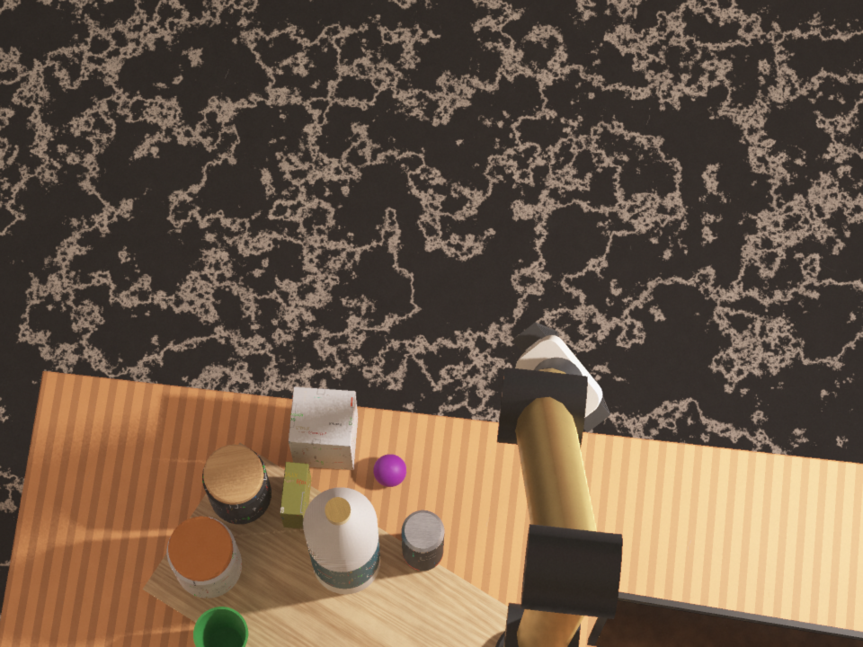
Q1. Is the jar at x=204, y=557 or the spot at pixel x=607, y=4 the nearer one?
A1. jar at x=204, y=557

Q2. Who's farther from the camera here, the spot at pixel x=358, y=399 or the spot at pixel x=163, y=622?
A2. spot at pixel x=358, y=399

Q3. How far does the camera sit from the ball at x=389, y=470 (m)? Digits only.
A3. 2.9

Q4. What's the z-distance of the box at x=295, y=494 from the camera (m)? Digits only.
A4. 2.9

Q5. How much is the distance from the ball at x=389, y=470 to the jar at x=204, y=557 (m)? Digits only.
A5. 0.3

Q6. If I'm looking through this camera, how far away is the spot at pixel x=307, y=400 (m)? Digits only.
A6. 2.9

Q7. Range to the spot at pixel x=413, y=529 (m)? Digits only.
A7. 2.8

